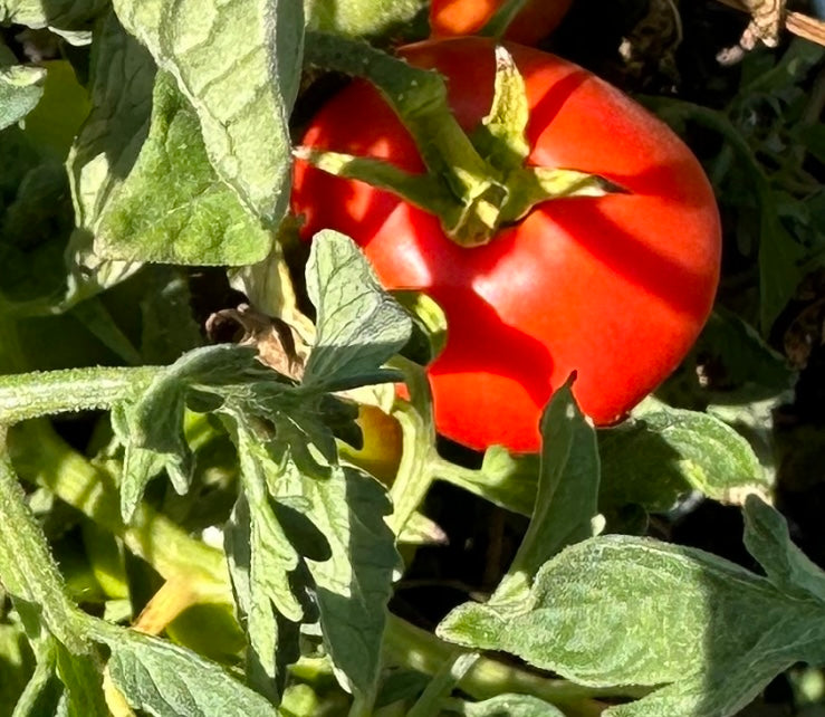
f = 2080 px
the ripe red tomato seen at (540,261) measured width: 74 mm
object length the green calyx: 53 mm
